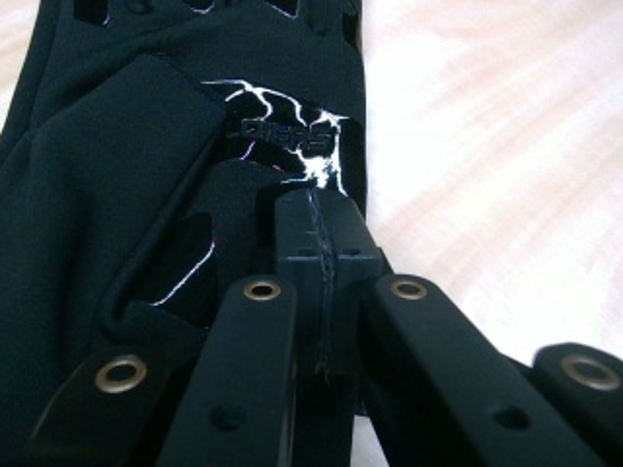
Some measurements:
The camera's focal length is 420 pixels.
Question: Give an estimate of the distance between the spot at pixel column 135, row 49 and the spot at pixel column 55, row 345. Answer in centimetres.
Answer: 10.7 centimeters

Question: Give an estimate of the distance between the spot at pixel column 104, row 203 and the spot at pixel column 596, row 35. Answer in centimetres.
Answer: 22.7 centimeters

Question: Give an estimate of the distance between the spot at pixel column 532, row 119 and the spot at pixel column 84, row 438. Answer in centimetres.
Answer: 19.5 centimeters

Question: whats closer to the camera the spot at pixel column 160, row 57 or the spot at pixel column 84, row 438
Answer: the spot at pixel column 84, row 438

